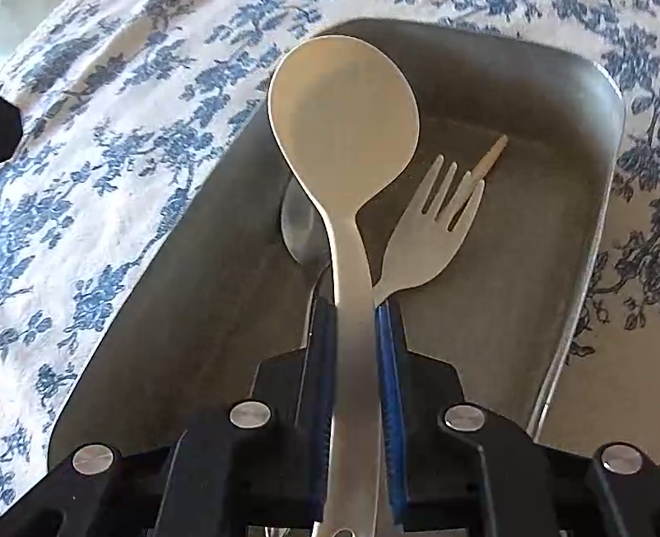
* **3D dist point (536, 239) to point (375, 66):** 8.9 cm
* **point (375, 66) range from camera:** 17.0 cm
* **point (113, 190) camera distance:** 25.0 cm
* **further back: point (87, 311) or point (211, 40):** point (211, 40)
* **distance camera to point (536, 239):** 18.1 cm
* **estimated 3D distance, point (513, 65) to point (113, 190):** 20.5 cm
